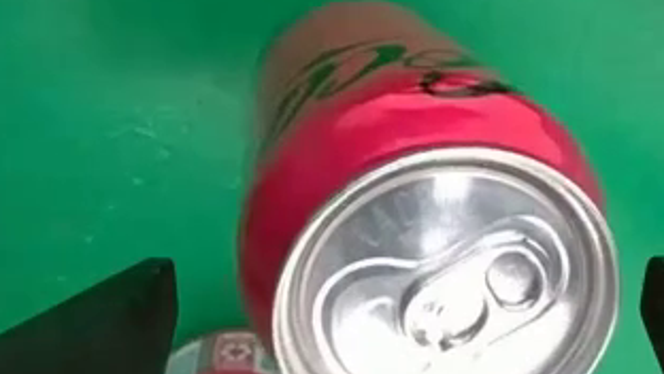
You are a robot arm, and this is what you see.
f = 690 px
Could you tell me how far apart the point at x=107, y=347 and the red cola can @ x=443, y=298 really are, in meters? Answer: Around 0.048 m, point to point.
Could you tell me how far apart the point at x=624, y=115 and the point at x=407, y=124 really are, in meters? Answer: Around 0.155 m, point to point.
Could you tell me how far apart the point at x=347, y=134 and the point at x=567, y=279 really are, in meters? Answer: Around 0.040 m, point to point.
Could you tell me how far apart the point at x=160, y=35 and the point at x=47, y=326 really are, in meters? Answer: Around 0.144 m, point to point.
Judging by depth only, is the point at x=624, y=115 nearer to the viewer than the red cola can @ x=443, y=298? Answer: No.
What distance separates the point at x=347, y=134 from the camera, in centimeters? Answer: Roughly 10.3 cm.
